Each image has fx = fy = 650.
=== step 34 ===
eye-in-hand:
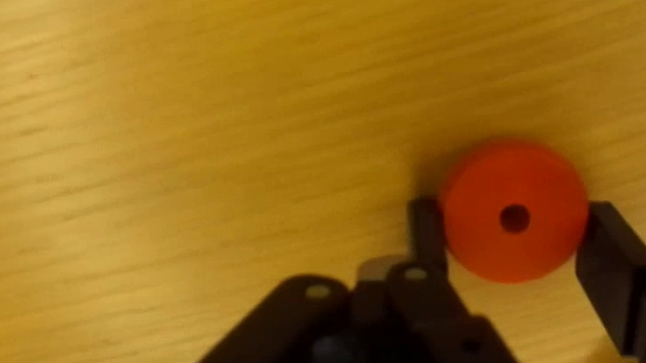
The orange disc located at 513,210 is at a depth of 160 mm.
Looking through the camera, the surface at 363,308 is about 124 mm away.
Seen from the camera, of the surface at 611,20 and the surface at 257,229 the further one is the surface at 257,229.
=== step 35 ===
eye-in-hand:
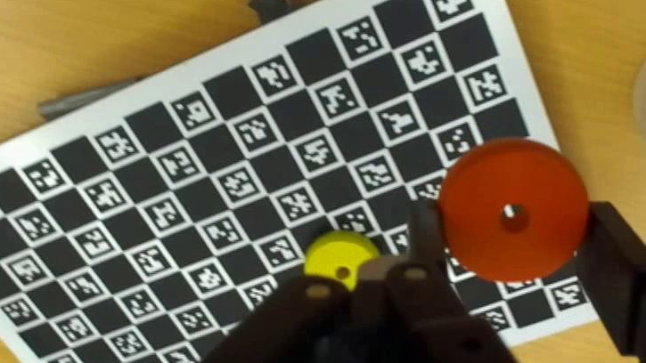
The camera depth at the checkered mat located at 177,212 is 317 mm.
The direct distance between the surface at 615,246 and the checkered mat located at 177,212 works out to 222 mm.
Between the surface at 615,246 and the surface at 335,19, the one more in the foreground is the surface at 615,246.
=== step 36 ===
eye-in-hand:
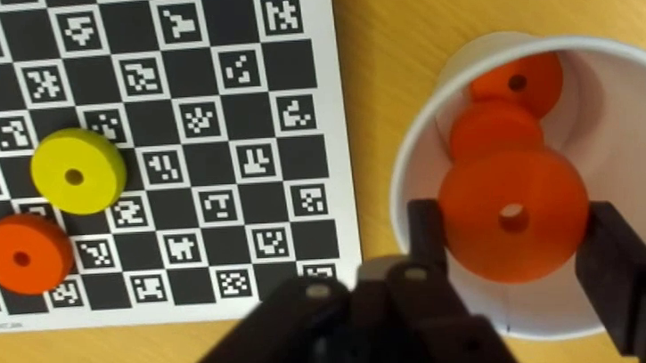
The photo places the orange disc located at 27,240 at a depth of 298 mm.
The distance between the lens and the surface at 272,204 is 287 mm.
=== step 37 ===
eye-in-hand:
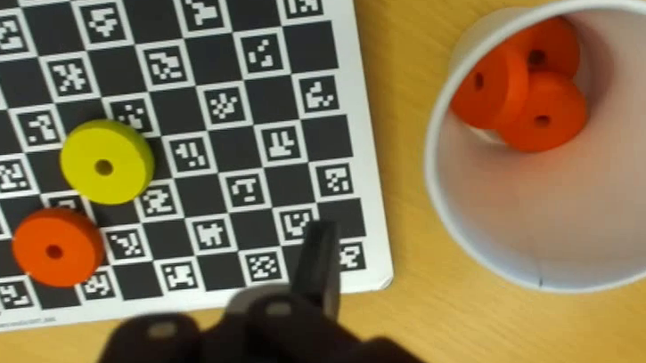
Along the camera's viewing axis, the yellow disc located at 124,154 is 281 mm out.
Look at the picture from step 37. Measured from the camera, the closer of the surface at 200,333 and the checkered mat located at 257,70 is the surface at 200,333.
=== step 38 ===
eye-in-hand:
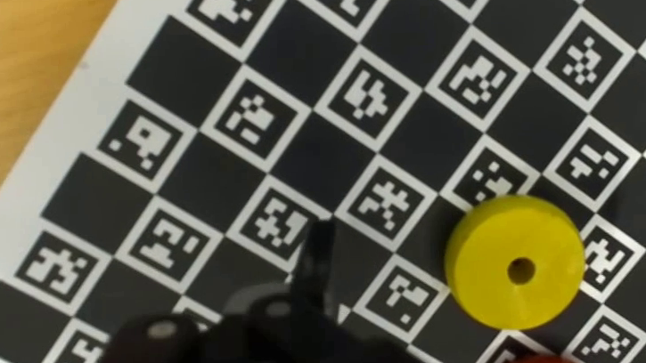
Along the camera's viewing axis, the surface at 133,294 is 177 mm out.
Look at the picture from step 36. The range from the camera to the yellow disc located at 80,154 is 276 mm.
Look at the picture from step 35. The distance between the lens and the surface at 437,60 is 266 mm.
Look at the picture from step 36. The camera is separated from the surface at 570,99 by 251 mm.
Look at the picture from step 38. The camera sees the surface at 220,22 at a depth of 156 mm.
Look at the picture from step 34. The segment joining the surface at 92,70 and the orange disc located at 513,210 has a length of 109 mm.
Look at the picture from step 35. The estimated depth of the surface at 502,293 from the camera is 317 mm.
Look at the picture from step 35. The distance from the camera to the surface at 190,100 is 289 mm.
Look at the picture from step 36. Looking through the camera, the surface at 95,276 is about 314 mm away.
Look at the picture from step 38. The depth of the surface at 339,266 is 176 mm.
